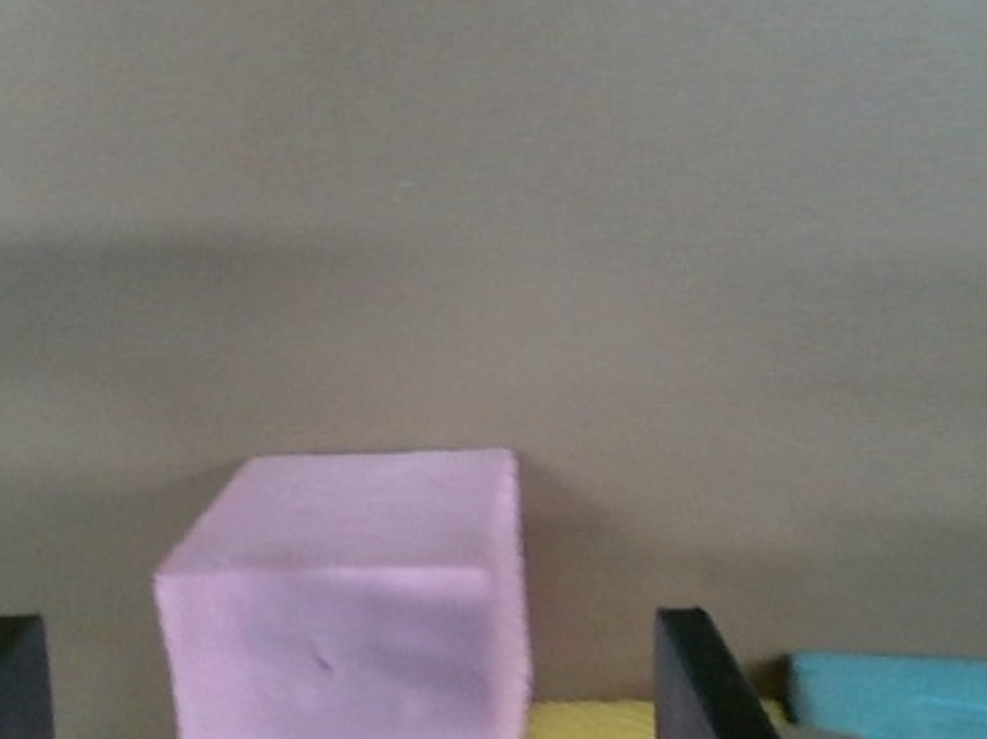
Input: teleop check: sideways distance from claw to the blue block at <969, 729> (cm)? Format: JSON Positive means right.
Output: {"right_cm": 12.3}
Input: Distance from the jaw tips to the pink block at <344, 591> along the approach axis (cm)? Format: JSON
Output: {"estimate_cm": 2.5}
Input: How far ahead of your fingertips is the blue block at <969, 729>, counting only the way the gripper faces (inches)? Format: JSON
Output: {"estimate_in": 1.5}
